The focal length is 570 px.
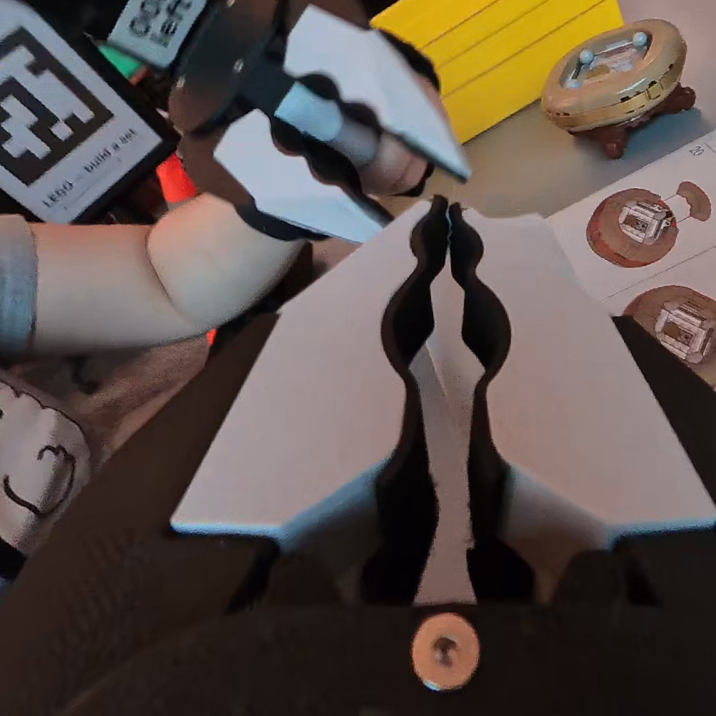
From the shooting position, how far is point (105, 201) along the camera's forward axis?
88.6cm

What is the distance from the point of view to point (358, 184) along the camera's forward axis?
0.700 feet

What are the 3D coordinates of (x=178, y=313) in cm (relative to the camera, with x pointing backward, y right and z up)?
(-50.1, -13.9, 4.6)

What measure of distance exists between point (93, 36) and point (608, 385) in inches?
9.01

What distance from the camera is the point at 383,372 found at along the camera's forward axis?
0.284ft

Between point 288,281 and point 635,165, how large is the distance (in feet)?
0.945

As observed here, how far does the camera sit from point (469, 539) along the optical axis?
0.875 feet

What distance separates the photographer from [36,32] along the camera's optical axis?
77.4cm

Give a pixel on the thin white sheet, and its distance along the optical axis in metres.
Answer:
(442, 494), 0.290 metres

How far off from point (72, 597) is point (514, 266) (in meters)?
0.077

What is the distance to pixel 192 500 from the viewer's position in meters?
0.076

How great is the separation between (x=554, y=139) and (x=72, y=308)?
15.41 inches

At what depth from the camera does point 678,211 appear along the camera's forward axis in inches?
11.57

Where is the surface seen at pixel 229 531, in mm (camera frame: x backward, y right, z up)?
(-72, -13, -18)

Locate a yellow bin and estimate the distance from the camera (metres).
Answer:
[514, 26], 0.420 metres

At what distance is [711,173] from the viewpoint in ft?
0.964
